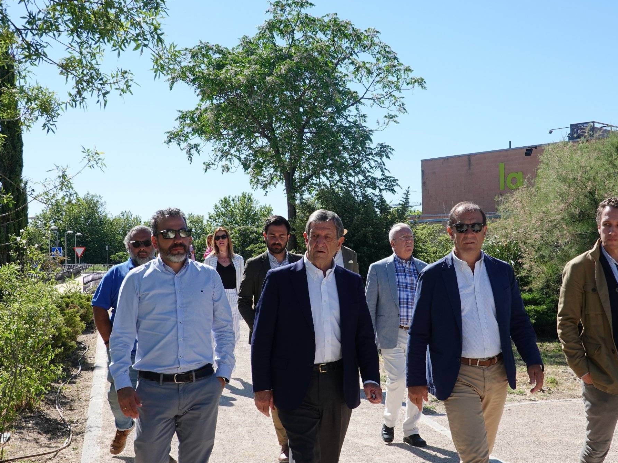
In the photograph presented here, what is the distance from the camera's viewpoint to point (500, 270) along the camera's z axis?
15.2 feet

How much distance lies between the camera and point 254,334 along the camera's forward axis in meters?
4.41

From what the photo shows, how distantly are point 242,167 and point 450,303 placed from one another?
3112cm

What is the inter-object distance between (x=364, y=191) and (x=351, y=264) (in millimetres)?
21126

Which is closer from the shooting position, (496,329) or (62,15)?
(496,329)

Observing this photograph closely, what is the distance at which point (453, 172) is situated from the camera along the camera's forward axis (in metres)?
54.3

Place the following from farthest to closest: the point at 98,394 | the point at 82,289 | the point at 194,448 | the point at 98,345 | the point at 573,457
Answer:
1. the point at 82,289
2. the point at 98,345
3. the point at 98,394
4. the point at 573,457
5. the point at 194,448

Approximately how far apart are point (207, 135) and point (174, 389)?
3147 cm

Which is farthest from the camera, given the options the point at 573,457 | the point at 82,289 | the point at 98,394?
the point at 82,289

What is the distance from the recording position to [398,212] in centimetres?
2491

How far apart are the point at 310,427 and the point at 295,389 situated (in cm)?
24

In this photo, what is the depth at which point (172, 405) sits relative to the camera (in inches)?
167

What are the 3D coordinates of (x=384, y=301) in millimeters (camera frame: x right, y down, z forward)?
(745, 684, 7104)

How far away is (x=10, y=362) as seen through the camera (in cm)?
681

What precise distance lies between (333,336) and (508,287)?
46.9 inches

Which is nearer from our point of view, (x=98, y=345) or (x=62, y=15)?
(x=62, y=15)

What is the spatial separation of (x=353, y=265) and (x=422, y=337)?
12.3ft

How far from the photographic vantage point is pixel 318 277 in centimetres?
448

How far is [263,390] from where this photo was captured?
4351mm

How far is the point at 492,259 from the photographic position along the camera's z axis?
461 centimetres

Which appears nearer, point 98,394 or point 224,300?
point 224,300

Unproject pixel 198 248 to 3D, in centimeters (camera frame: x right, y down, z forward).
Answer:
(-742, 116, 4939)

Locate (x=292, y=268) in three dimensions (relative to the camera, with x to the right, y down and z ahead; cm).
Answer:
(-10, 23, 451)
